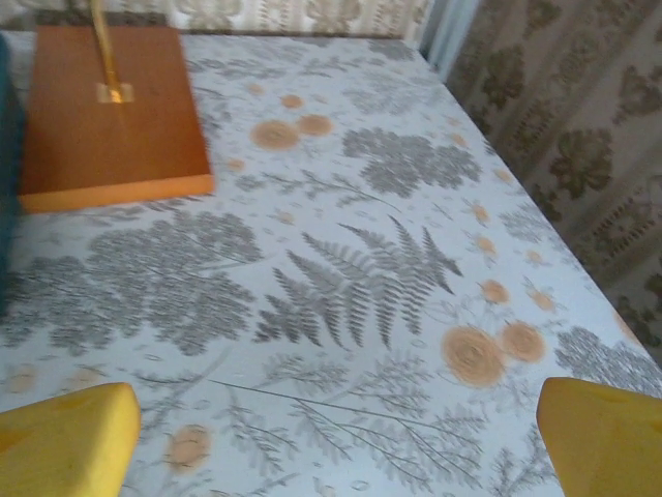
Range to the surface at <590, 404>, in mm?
Somewhere near 77 mm.
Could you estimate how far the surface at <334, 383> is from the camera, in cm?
It's roughly 23.2 cm from the lens.
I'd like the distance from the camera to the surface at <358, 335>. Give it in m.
Its depth is about 0.253 m.
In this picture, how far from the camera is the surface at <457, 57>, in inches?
About 20.4 in.
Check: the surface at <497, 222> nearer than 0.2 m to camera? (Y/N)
N
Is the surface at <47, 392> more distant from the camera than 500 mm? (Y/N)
N
